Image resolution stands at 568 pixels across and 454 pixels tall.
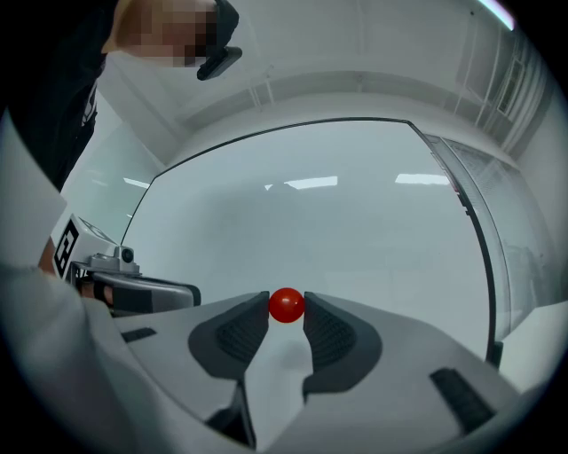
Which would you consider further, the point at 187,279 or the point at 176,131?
the point at 176,131

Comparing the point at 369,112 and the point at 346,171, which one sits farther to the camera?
the point at 369,112

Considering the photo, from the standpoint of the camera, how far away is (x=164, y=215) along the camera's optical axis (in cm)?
33.8

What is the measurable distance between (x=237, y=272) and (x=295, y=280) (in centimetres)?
9.3

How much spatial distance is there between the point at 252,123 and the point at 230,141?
1.162 meters

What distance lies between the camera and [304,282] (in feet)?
0.562

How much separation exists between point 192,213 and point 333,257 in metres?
0.332

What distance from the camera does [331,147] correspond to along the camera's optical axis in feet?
0.892

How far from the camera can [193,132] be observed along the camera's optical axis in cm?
182.3

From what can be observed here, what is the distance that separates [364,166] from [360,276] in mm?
205

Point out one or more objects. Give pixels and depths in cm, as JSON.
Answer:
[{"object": "round magnet", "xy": [286, 305], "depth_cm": 9.7}]

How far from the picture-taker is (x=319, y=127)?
0.321m

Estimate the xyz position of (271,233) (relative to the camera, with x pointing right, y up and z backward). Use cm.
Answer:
(-2.4, -1.2, -21.6)

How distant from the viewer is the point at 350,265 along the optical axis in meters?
0.165

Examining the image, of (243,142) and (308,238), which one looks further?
(243,142)

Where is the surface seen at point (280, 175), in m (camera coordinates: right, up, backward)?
(-0.011, 0.107, -0.269)

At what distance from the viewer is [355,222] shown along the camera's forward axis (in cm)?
18.9

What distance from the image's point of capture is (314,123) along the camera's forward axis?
0.333 metres
